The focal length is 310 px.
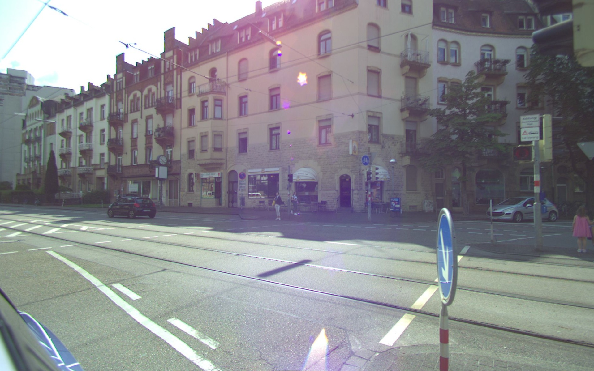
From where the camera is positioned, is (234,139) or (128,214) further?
(234,139)

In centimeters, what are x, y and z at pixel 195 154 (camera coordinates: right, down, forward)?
(-1039, -312, 3294)

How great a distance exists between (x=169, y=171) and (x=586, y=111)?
3831 centimetres

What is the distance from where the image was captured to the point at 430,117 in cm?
2517

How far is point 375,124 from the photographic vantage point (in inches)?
921

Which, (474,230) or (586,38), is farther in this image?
(474,230)

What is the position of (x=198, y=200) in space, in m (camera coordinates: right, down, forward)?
(-9.76, 1.63, 32.13)

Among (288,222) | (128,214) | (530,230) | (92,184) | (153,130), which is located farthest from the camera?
(92,184)

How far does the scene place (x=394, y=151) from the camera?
940 inches

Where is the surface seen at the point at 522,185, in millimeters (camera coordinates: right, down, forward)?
(19891, 118, 26724)

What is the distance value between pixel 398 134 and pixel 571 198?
1669 centimetres

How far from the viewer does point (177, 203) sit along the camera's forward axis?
3506 centimetres

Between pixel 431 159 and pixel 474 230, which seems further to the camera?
pixel 431 159

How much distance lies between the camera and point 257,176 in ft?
103

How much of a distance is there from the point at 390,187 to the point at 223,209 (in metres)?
14.9

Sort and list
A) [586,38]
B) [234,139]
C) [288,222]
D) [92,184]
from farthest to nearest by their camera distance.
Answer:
[92,184] → [234,139] → [288,222] → [586,38]

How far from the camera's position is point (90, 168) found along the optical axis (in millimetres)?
45834

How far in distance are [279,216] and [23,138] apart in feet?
244

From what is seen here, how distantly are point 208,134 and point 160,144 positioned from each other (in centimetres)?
939

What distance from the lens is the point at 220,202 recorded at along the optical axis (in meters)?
31.2

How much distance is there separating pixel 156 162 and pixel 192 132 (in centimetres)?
610

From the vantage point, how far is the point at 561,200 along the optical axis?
2669cm

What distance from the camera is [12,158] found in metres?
76.1
